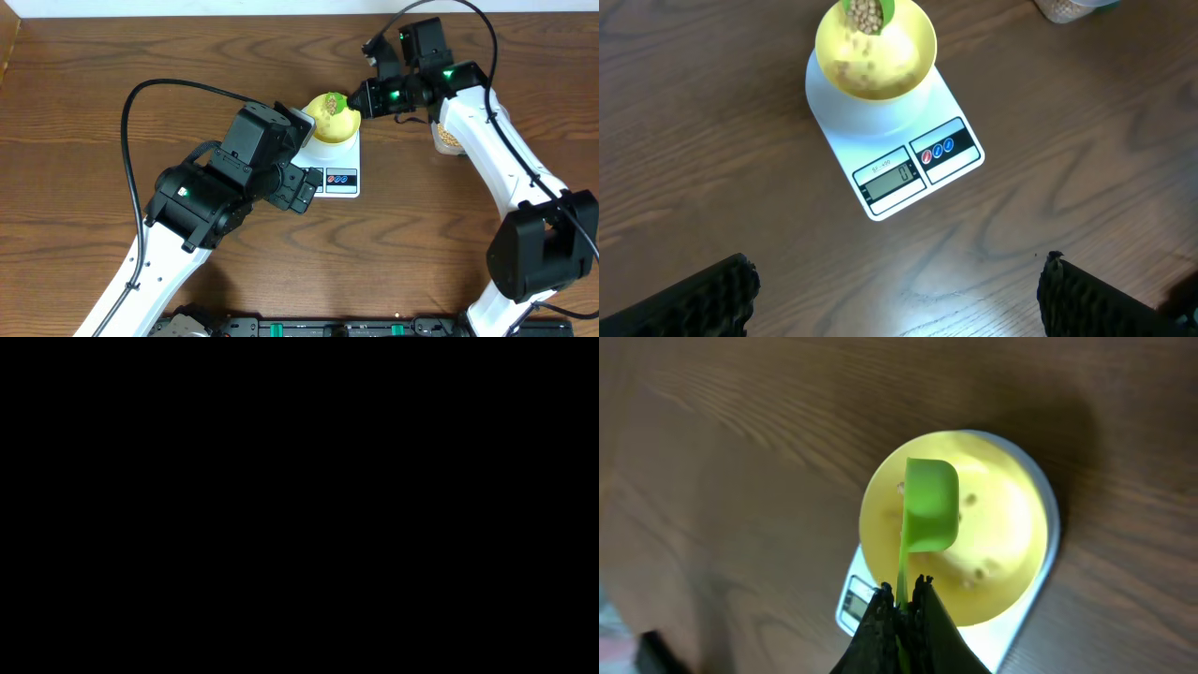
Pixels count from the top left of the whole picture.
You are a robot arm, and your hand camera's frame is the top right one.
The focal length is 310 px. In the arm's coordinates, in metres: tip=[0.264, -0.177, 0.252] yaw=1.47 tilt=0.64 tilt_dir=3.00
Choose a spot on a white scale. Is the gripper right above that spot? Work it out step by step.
White scale: pixel (908, 160)
Spot straight below the gripper: (893, 240)
Error right in the picture ≈ 0.016 m
Error up in the picture ≈ 0.089 m
Picture right, in the arm's axes = (cos(yaw), sin(yaw)) = (cos(1.47), sin(1.47)) = (0.101, 0.995)
Picture up, in the arm's axes = (-sin(yaw), cos(yaw)) = (-0.995, 0.101)
Move = error right * picture right + error up * picture up = 0.016 * (0.101, 0.995) + 0.089 * (-0.995, 0.101) = (-0.087, 0.025) m
New position = tip + move = (0.264, -0.177) + (-0.087, 0.025) = (0.177, -0.152) m
Length of the move = sqrt((-0.087)^2 + 0.025^2) = 0.091 m
Lined up (within 0.02 m)? 0.091 >= 0.02, so no
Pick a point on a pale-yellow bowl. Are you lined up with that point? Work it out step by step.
Pale-yellow bowl: pixel (875, 56)
Spot straight below the gripper: (893, 240)
Error right in the picture ≈ -0.022 m
Error up in the picture ≈ 0.200 m
Picture right, in the arm's axes = (cos(yaw), sin(yaw)) = (cos(1.47), sin(1.47)) = (0.101, 0.995)
Picture up, in the arm's axes = (-sin(yaw), cos(yaw)) = (-0.995, 0.101)
Move = error right * picture right + error up * picture up = -0.022 * (0.101, 0.995) + 0.200 * (-0.995, 0.101) = (-0.201, -0.002) m
New position = tip + move = (0.264, -0.177) + (-0.201, -0.002) = (0.063, -0.179) m
Length of the move = sqrt((-0.201)^2 + (-0.002)^2) = 0.201 m
Lined up (within 0.02 m)? 0.201 >= 0.02, so no
